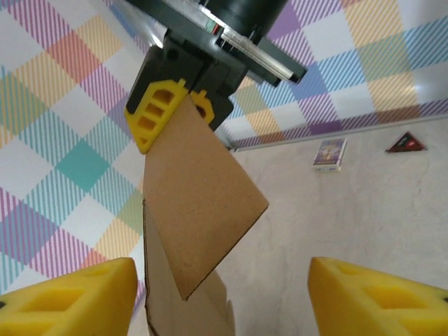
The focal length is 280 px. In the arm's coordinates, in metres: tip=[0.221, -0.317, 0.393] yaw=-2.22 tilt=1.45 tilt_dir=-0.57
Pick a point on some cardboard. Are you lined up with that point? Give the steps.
Cardboard: at (200, 202)
Going straight down, the gripper lands at: (222, 272)
Gap right in the image ~ 0.002 m
Gap up in the image ~ 0.018 m
Image right, in the arm's axes = (cos(yaw), sin(yaw)) = (cos(-2.22), sin(-2.22)) = (-0.605, -0.797)
Image up, in the arm's axes = (-sin(yaw), cos(yaw)) = (0.797, -0.605)
Move = gap right * image right + gap up * image up = 0.002 * (-0.605, -0.797) + 0.018 * (0.797, -0.605) = (0.013, -0.012) m
New position = tip + move = (0.221, -0.317) + (0.013, -0.012) = (0.234, -0.329) m
Distance to move = sqrt(0.013**2 + (-0.012)**2) = 0.018 m
Lined up (within 0.02 m)? 0.018 < 0.02, so yes
